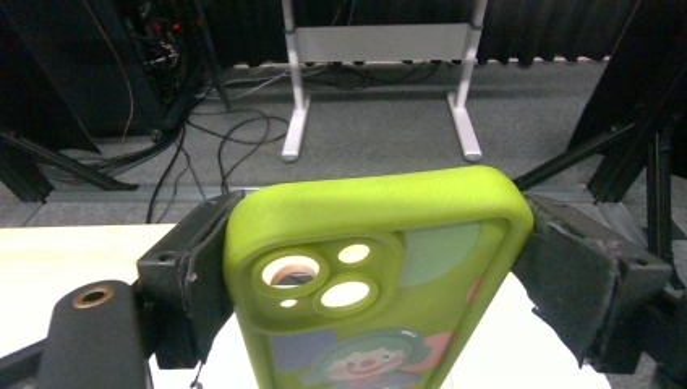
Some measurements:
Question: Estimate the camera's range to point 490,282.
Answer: Approximately 0.092 m

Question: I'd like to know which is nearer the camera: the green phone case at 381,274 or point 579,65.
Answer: The green phone case at 381,274

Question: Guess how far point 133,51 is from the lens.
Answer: Approximately 1.234 m

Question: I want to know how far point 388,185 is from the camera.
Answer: Approximately 0.077 m

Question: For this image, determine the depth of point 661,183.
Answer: Approximately 1.025 m

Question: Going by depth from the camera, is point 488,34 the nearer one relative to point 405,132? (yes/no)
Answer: No

